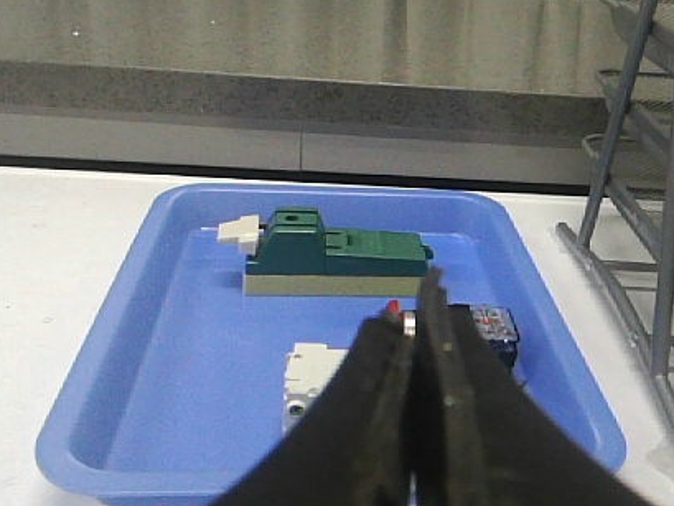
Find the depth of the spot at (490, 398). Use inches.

3.6 inches

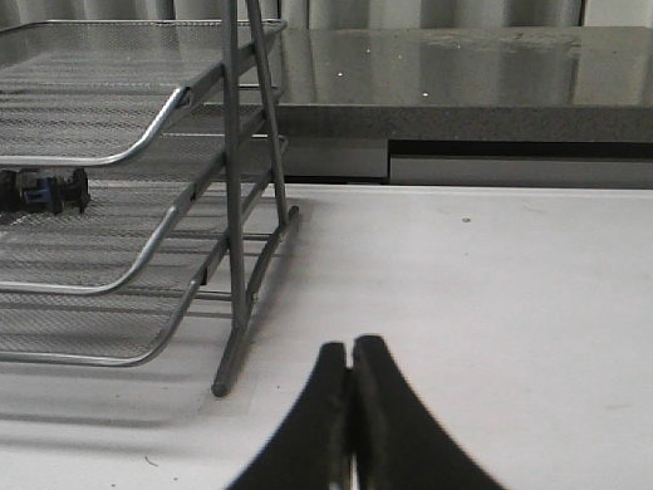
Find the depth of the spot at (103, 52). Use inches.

24.8 inches

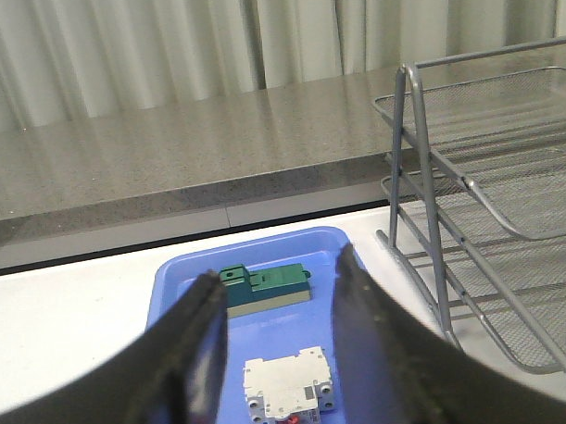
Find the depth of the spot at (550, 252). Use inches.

21.7 inches

